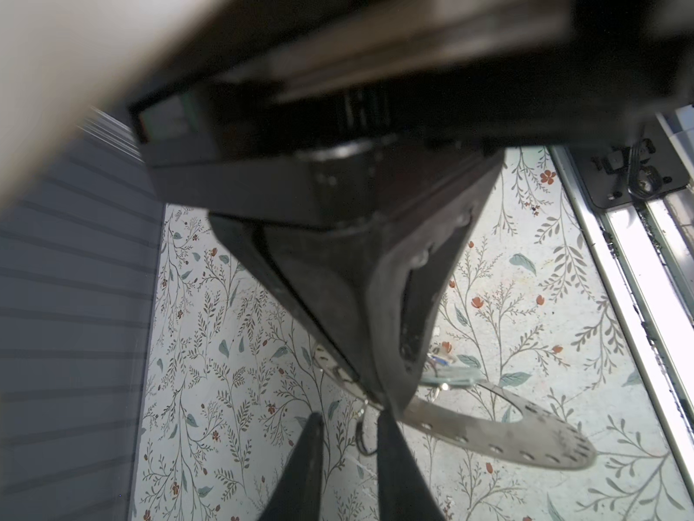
Q: If I'm looking through this camera, how far away is the point at <443, 477>?
Options: 119.0 centimetres | 58.8 centimetres | 29.0 centimetres
A: 29.0 centimetres
Q: Depth to the point at <587, 258>, please.
Options: 27.9 centimetres | 39.6 centimetres | 56.3 centimetres
A: 27.9 centimetres
Q: What's the camera's distance to the point at <527, 242>?
Options: 12.8 centimetres | 30.6 centimetres | 8.3 centimetres | 19.8 centimetres
A: 30.6 centimetres
Q: From the camera's viewpoint, is the point at <48, 183> closer in than the point at <558, 162>?
Options: No | Yes
A: No
Q: please estimate depth for the point at <78, 361>
Options: 22.7 centimetres | 33.8 centimetres | 50.4 centimetres
A: 50.4 centimetres
Q: Estimate the camera's range to the point at <568, 409>.
Options: 56.4 centimetres | 11.9 centimetres | 25.9 centimetres
A: 25.9 centimetres
Q: How far is the point at <78, 361> away from the point at <48, 183>?
Options: 15.7 centimetres | 57.0 centimetres | 108.9 centimetres | 29.9 centimetres
A: 29.9 centimetres
